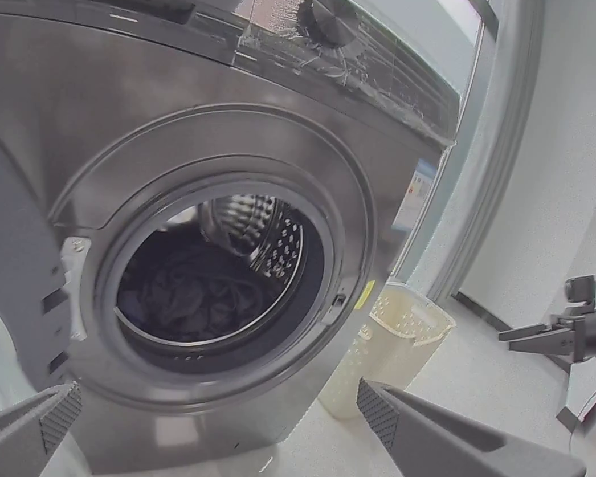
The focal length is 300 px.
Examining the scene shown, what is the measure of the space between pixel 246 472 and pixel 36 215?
2.285 ft

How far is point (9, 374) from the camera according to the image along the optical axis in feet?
0.438

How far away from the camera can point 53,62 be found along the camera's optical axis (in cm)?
14.6

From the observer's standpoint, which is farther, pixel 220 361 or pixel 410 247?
pixel 410 247

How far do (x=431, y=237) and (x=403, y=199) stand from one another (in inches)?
66.16

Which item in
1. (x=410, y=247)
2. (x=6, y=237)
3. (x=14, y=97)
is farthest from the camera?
(x=410, y=247)

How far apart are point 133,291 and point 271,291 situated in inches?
9.63

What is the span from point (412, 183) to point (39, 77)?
18.15 inches

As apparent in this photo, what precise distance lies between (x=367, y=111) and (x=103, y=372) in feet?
1.466

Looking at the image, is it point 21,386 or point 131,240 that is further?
point 131,240

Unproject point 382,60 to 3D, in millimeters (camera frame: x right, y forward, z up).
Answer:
(105, 311, 197)

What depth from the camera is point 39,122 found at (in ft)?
0.519

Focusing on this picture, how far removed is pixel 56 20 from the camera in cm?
13.4

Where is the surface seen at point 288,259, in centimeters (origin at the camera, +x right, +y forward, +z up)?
(-1.5, 48.6, -3.4)

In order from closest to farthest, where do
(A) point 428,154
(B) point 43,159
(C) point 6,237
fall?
(C) point 6,237 → (B) point 43,159 → (A) point 428,154

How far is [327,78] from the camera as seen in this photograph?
0.914ft

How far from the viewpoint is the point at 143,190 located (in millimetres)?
237

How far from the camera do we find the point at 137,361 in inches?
12.54

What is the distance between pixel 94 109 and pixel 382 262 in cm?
44.6

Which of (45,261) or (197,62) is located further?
(197,62)

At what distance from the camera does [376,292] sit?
20.52 inches

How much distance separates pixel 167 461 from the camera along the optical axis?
0.467 m

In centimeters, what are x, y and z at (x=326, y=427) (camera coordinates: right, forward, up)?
(10.6, 78.2, -53.6)
